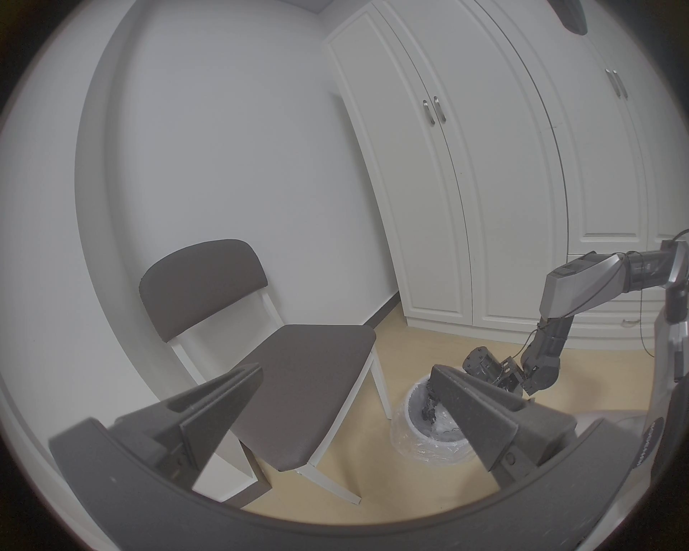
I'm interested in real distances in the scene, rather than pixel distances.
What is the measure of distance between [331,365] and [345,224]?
822mm

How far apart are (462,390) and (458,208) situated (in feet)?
2.541

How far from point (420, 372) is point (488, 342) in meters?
0.387

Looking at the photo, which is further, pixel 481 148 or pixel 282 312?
pixel 282 312

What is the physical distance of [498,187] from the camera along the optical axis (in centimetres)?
50.5

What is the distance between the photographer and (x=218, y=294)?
0.473 m

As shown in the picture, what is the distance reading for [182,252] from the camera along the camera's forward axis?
41.3 centimetres

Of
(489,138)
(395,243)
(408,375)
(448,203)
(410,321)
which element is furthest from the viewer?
(410,321)

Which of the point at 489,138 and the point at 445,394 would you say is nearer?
the point at 445,394

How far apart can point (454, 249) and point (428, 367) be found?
55.4cm

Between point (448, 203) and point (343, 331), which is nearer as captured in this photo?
point (343, 331)

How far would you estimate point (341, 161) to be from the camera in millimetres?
1009

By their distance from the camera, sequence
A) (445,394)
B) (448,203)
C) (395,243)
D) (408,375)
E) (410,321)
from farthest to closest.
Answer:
1. (410,321)
2. (395,243)
3. (408,375)
4. (448,203)
5. (445,394)

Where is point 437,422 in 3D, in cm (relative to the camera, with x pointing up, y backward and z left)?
(-42.0, -40.7, -26.6)

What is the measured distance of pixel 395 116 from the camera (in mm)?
623

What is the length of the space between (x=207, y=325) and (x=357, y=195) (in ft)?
3.437

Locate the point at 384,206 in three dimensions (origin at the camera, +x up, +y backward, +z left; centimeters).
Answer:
(34.3, -87.9, -19.6)

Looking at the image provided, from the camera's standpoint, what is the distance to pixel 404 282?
99.8cm

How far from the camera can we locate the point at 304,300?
86.6 centimetres

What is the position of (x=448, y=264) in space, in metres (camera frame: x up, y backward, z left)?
(0.051, -0.775, -0.469)

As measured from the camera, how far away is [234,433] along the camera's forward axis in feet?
0.860

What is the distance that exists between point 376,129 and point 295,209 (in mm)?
536

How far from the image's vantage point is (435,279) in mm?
854
